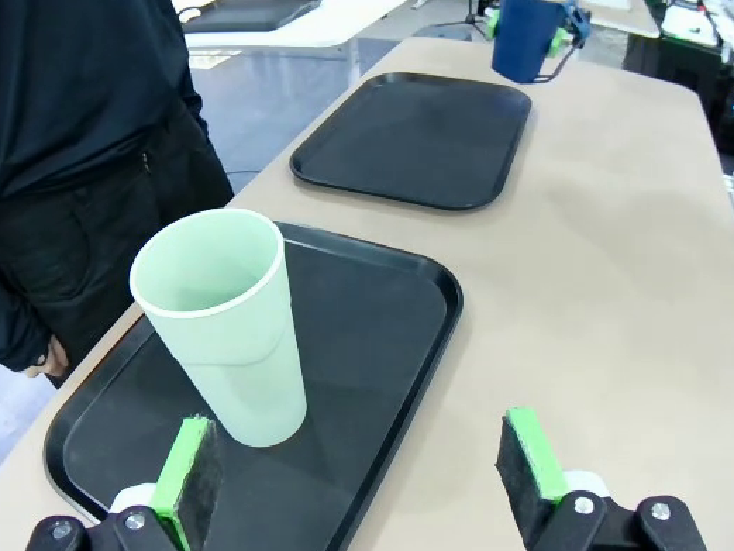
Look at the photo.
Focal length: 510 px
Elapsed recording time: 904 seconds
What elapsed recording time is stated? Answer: The stated elapsed recording time is 904 seconds.
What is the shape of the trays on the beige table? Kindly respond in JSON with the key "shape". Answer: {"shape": "rectangular with rounded corners"}
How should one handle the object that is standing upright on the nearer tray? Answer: It should be grasped gently around its sides and kept upright, without excessive squeezing.
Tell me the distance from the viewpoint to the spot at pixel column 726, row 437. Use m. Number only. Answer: 0.328
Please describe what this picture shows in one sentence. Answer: A gripper with green-edged fingers is positioned over a beige table on which a pale green cup stands on a black tray, with an empty black tray and a dark blue cup-like object further back and a person in dark clothing standing at the left.
